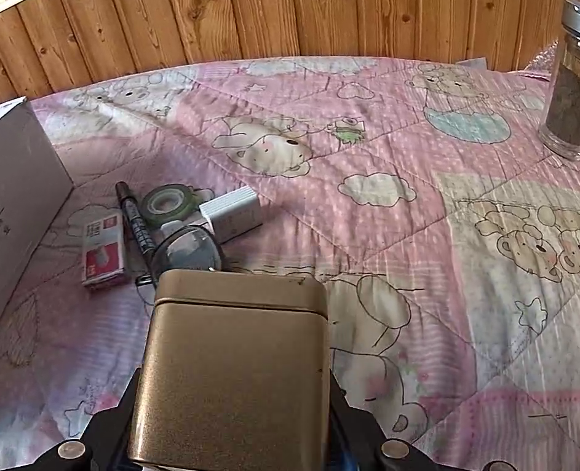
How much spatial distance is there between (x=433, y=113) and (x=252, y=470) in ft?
1.421

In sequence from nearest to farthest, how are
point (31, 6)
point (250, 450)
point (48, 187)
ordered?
1. point (250, 450)
2. point (48, 187)
3. point (31, 6)

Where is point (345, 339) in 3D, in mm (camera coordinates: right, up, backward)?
(36, -63, -228)

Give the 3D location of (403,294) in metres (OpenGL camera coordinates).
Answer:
(0.078, -0.038, -0.249)

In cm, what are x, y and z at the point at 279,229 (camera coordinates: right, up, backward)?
(-0.8, 0.5, -29.5)

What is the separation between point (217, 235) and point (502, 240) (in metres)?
0.229

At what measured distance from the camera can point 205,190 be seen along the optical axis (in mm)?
336

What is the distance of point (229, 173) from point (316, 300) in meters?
0.269

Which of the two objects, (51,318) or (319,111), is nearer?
(51,318)

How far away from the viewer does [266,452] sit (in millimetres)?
72

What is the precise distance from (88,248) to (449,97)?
45.1 centimetres

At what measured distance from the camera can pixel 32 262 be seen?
0.292m

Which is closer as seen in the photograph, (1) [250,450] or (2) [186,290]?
(1) [250,450]

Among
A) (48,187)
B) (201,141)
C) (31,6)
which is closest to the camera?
(48,187)

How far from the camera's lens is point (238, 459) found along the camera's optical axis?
7.1cm

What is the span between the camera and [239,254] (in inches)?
11.04

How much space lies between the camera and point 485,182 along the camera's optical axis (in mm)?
326

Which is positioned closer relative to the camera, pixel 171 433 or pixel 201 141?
pixel 171 433

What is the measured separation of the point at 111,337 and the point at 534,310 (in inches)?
12.00

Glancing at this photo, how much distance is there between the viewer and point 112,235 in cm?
28.2

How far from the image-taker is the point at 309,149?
36.1 centimetres

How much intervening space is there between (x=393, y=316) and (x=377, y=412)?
0.066 meters

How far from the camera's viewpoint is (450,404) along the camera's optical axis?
0.192 meters
